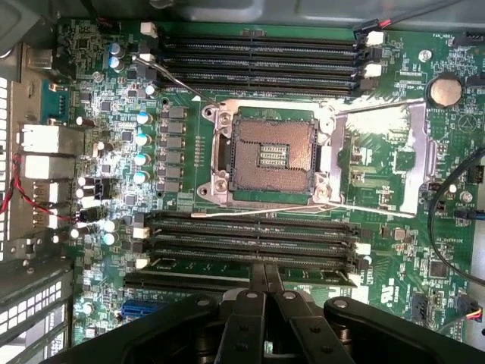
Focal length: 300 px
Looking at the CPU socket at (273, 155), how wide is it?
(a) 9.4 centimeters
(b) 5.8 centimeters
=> (b) 5.8 centimeters
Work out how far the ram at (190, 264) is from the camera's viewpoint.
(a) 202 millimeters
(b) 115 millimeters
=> (a) 202 millimeters
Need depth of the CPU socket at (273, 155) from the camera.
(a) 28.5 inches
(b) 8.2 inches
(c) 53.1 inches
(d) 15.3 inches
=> (b) 8.2 inches
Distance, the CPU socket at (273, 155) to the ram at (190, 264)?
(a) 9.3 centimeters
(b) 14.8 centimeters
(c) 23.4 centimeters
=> (a) 9.3 centimeters
